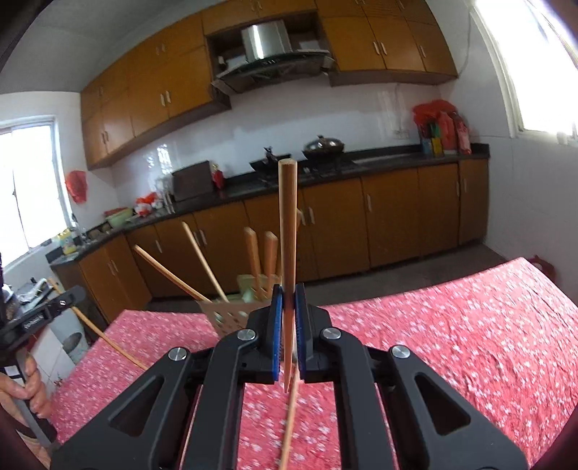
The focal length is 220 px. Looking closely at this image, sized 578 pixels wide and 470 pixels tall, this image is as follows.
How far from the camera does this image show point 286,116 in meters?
1.670

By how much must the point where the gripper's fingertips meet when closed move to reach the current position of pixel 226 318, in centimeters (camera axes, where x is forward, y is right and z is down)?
(17.9, -9.3, 8.8)

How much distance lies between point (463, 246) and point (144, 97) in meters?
2.951

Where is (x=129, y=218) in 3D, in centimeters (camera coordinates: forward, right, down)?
(178.1, -155.3, -15.9)

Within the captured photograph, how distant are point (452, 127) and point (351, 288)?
147.8cm

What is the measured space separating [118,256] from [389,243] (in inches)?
81.24

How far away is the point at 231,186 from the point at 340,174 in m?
0.946

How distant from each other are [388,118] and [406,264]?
1232mm

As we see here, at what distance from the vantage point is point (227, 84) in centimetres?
133.3

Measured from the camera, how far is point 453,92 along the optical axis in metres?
1.259

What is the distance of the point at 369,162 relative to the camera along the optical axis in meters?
1.512

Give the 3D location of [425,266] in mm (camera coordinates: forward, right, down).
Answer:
(1415, 1012, 229)

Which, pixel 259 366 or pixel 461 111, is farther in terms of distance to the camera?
pixel 461 111

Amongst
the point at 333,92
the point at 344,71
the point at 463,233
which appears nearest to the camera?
the point at 344,71

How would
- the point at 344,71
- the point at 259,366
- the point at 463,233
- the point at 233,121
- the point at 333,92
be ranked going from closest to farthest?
1. the point at 259,366
2. the point at 344,71
3. the point at 463,233
4. the point at 333,92
5. the point at 233,121

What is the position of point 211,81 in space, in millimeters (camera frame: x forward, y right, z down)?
(1262, -556, -1108)

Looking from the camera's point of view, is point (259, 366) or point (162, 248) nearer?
point (259, 366)

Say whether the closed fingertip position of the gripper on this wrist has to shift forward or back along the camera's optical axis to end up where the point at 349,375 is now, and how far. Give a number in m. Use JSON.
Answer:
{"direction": "back", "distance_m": 0.077}

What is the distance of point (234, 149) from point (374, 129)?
121.0 cm

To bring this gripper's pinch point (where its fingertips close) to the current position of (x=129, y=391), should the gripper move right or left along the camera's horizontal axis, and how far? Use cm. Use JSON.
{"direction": "left", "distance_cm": 4.8}

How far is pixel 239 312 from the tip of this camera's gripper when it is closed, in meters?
0.195

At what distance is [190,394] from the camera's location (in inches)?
2.05

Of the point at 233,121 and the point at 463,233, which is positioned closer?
the point at 463,233

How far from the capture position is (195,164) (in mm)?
1794

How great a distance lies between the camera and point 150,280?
1661 mm

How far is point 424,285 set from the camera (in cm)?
123.5

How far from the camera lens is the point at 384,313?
38.2 cm
